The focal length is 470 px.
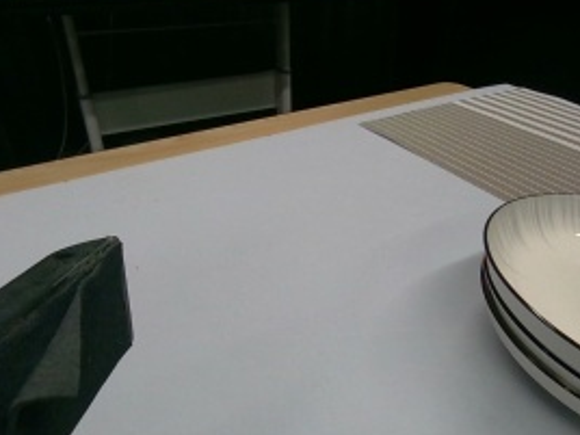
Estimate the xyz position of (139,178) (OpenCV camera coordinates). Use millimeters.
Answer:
(-132, -34, 421)

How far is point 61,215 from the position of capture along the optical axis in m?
0.368

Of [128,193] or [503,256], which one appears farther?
[128,193]

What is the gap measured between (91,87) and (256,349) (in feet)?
5.128

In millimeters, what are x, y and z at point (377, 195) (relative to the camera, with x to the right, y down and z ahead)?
(74, -18, 394)

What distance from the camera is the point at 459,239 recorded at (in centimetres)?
33.7

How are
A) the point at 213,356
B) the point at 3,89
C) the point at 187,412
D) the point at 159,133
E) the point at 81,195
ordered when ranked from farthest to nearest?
the point at 159,133
the point at 3,89
the point at 81,195
the point at 213,356
the point at 187,412

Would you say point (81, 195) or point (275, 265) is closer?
point (275, 265)

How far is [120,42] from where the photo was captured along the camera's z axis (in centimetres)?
158.0

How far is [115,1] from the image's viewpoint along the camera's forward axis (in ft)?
3.204

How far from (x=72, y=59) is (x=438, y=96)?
4.097ft

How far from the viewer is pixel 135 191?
40.0 centimetres

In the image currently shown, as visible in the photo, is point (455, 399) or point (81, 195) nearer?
point (455, 399)

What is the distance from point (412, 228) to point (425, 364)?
0.132 m

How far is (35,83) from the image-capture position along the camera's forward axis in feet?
4.998

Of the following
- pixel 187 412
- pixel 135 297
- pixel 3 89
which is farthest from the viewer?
pixel 3 89

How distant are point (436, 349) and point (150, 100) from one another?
1.630 m

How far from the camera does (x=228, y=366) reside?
9.42 inches

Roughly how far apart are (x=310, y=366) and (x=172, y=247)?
141 millimetres

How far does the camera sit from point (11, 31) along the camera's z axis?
1445 millimetres

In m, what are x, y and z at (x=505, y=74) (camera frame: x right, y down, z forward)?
(0.441, -0.292, 0.947)

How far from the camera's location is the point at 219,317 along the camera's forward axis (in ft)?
0.887

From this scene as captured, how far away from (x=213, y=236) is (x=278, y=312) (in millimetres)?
93
